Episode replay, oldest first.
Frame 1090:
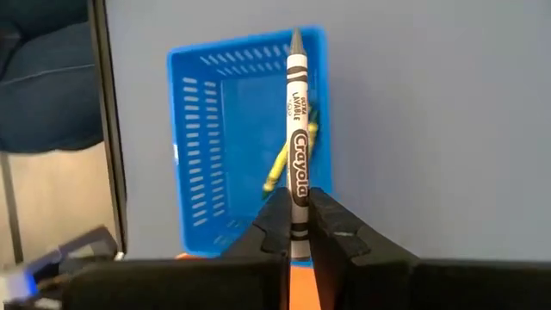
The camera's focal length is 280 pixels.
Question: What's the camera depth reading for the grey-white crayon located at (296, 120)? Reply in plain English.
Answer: It's 105 millimeters away.

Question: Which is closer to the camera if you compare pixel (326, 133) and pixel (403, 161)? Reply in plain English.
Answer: I'd say pixel (326, 133).

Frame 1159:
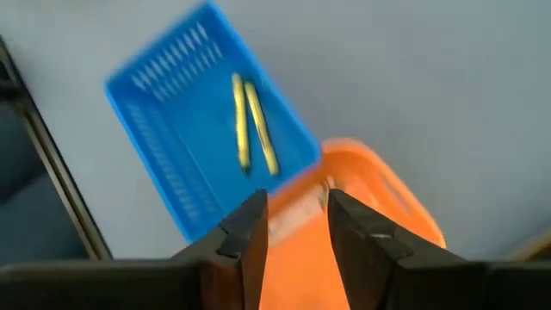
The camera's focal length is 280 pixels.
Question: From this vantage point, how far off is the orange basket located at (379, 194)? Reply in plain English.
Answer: Roughly 204 millimeters from the viewpoint.

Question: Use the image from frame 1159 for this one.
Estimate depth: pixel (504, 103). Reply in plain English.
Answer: It's 209 millimeters away.

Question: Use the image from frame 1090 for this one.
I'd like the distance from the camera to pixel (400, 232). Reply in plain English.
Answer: That's 215 millimeters.

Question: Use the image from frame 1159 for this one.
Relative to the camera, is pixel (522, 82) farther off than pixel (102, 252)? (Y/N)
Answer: N.

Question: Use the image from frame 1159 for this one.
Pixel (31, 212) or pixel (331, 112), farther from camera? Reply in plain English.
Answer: Pixel (31, 212), by depth.

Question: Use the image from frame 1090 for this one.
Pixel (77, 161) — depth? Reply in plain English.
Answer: Approximately 1429 millimeters.

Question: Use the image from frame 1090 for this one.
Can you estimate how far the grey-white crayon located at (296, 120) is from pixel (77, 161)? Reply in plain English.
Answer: They're about 1669 millimeters apart.

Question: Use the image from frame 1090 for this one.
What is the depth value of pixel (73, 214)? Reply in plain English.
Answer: 1461 millimeters or so.

